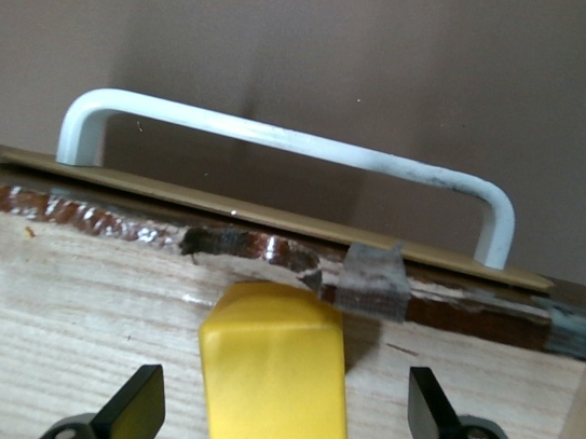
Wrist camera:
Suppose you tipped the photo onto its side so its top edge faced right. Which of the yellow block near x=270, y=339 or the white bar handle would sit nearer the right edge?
the white bar handle
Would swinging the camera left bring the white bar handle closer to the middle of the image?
yes
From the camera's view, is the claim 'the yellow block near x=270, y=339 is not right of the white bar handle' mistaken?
yes
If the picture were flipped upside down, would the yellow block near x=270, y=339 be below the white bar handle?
no
